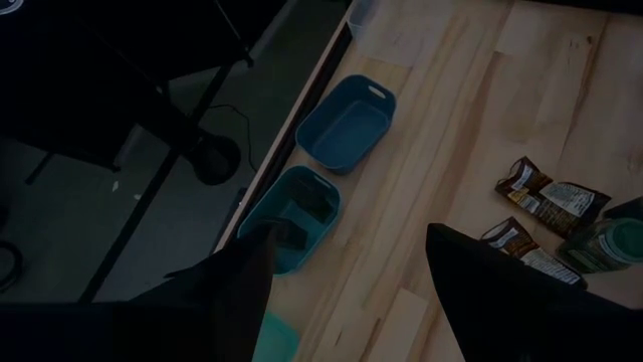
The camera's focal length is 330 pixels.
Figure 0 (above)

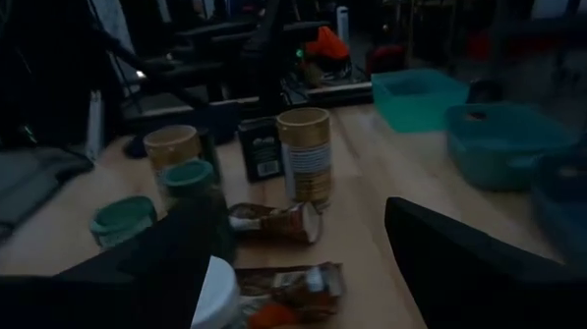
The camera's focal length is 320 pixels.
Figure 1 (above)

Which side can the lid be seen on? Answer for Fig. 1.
left

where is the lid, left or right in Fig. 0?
right

